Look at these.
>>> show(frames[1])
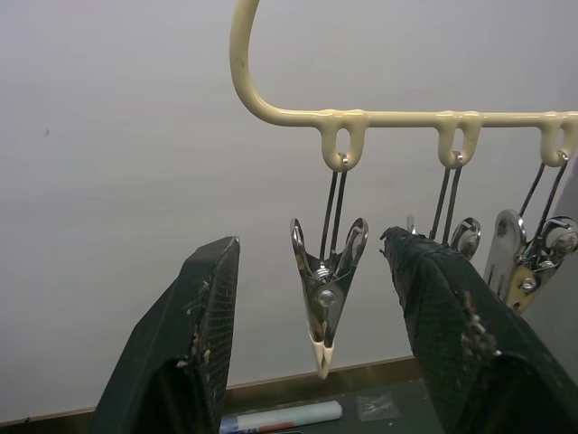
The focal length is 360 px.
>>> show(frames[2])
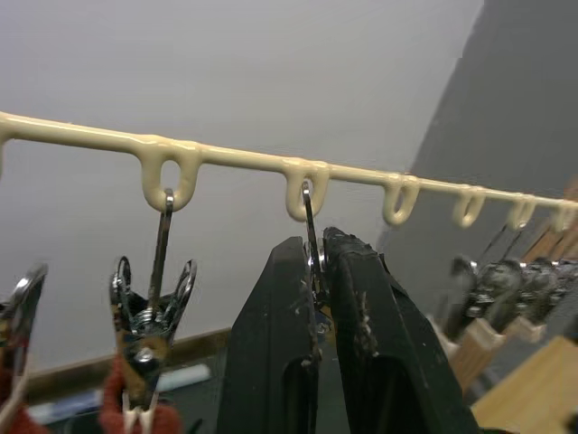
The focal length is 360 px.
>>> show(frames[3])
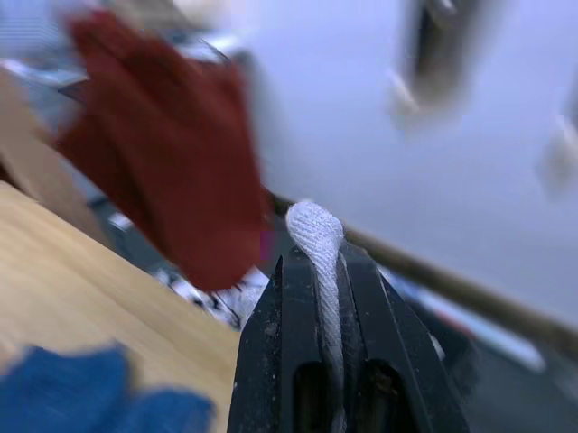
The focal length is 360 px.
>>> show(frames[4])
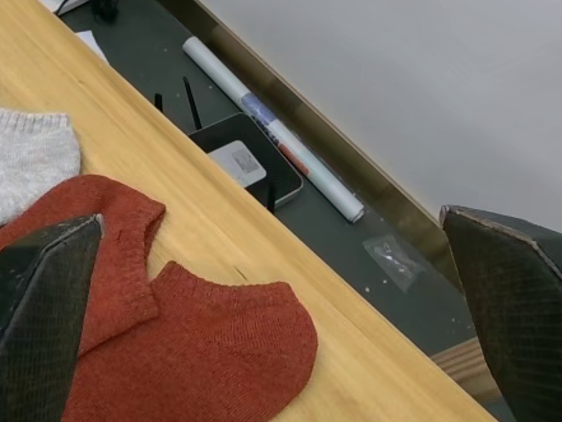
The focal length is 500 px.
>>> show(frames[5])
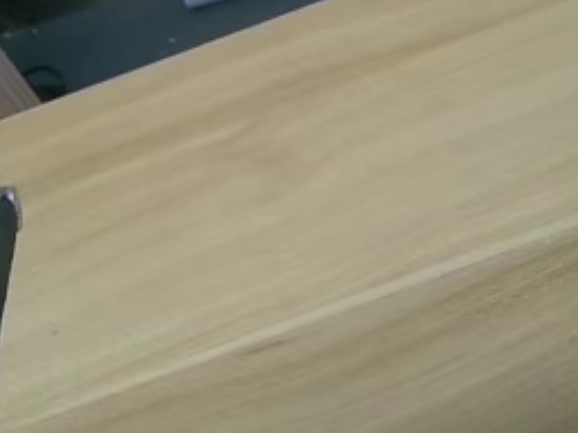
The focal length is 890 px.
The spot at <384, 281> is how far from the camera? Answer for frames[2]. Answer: 7.3 centimetres
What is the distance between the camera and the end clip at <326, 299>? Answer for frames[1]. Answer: 13.5 centimetres
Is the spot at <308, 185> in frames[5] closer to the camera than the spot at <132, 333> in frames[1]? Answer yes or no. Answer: no
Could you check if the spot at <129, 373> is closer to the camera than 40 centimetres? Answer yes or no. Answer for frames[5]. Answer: yes
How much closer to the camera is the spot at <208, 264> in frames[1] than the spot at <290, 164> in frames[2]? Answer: 4.0 centimetres
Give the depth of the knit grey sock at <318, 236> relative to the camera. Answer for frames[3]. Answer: 8.5 centimetres
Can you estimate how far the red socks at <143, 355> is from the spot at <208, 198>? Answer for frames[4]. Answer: 10.4 centimetres
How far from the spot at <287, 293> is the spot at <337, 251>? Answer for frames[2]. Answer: 2.0 centimetres
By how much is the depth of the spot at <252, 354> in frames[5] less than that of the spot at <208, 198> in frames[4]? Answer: 6.5 centimetres
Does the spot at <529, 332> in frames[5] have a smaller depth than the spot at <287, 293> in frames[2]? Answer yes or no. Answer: no
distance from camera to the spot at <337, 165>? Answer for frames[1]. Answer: 16.5 centimetres
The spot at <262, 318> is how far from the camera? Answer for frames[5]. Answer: 24.2 centimetres
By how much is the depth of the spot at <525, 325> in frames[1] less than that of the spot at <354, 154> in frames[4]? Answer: 105.6 centimetres
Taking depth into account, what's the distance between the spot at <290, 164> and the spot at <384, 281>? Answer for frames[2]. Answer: 5.8 centimetres
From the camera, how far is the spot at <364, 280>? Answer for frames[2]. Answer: 7.3 centimetres
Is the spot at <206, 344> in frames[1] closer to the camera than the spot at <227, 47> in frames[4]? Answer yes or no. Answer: yes
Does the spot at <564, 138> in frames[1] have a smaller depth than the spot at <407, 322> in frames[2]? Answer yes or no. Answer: no
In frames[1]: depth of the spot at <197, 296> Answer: 7.0 centimetres
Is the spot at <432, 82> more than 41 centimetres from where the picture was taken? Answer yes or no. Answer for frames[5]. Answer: no
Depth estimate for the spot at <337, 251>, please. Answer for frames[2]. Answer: 8.5 centimetres
